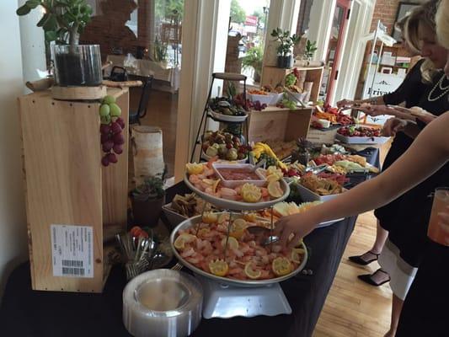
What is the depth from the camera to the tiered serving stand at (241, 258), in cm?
77.4
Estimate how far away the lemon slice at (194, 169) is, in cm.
92.7
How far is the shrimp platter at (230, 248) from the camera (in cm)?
85.1
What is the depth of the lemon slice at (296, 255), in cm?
89.3
